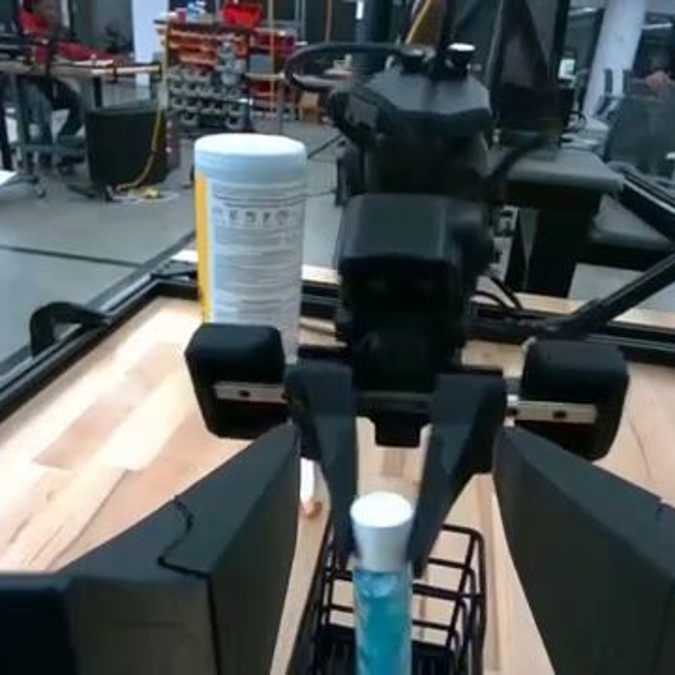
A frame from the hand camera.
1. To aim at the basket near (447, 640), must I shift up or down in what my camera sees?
down
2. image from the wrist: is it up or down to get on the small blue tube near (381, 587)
down
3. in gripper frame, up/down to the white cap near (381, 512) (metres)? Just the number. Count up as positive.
-0.069
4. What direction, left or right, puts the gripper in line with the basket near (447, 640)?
right
